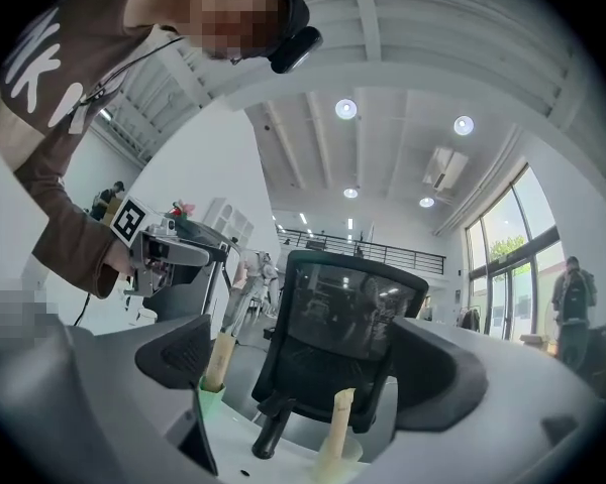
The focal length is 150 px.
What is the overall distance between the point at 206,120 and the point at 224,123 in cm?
41.2

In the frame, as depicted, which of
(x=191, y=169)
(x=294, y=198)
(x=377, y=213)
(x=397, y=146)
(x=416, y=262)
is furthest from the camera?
(x=294, y=198)

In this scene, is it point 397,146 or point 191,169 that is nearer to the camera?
point 191,169

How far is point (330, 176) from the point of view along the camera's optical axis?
5947mm

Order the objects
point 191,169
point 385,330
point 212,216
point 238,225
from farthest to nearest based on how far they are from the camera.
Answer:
point 238,225, point 212,216, point 191,169, point 385,330

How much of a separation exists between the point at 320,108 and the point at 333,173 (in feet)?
8.318

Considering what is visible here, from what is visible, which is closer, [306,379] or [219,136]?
[306,379]

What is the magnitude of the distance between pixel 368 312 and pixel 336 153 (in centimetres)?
566.7

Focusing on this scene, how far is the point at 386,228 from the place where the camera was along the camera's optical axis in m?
5.657

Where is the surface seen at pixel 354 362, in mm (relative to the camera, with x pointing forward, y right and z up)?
(433, 179, -415)

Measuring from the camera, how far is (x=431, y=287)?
4326 millimetres

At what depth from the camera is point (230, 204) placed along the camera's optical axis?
7.985ft

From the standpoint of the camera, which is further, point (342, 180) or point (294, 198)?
point (294, 198)

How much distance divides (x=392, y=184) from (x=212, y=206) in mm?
5709

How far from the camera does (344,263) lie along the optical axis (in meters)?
0.451

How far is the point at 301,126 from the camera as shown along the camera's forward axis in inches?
169.91

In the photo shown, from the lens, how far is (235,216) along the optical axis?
2.635 meters

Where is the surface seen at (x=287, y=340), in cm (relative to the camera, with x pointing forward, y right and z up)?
(53.4, -5.9, -38.5)

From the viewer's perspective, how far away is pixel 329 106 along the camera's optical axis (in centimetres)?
349.8

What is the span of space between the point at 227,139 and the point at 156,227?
92.05 inches

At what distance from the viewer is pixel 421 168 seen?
12.951 ft

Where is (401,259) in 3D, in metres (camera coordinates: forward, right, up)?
(5.075, 3.618, -0.642)

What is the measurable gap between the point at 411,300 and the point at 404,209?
657.8 cm
